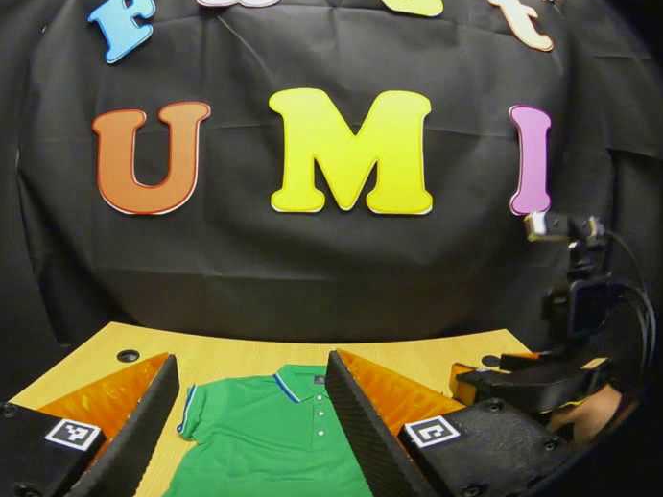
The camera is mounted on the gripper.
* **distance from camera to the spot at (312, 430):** 0.409 m
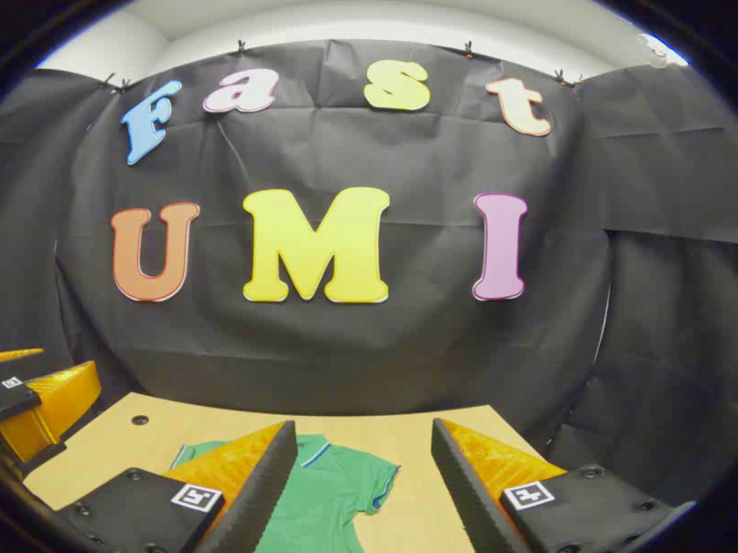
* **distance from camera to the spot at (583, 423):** 0.713 m
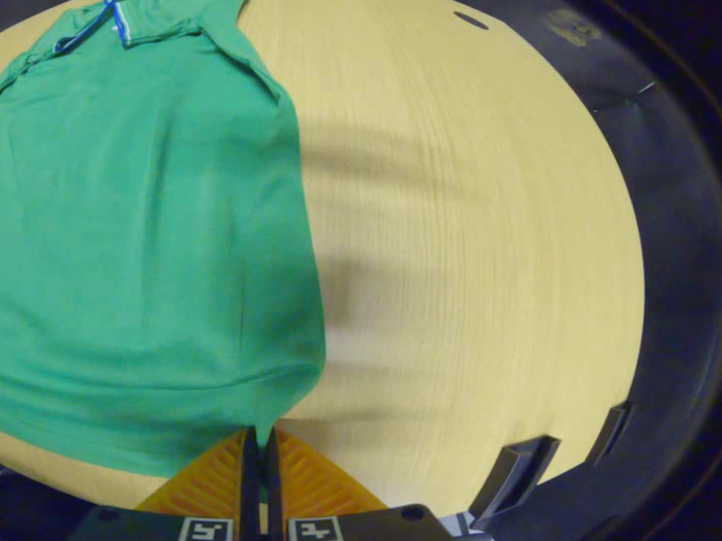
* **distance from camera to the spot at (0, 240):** 0.090 m
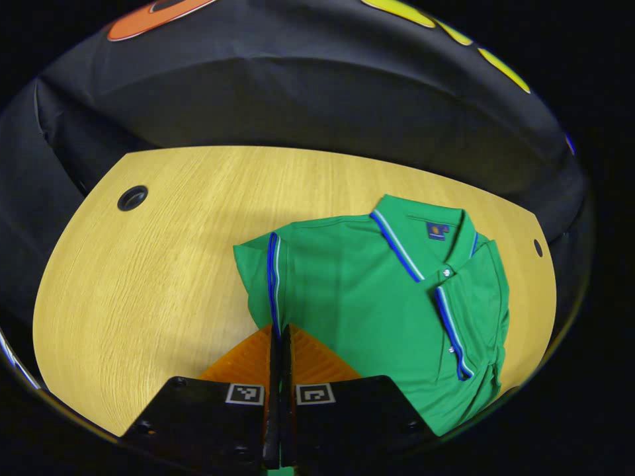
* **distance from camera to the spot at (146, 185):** 0.226 m
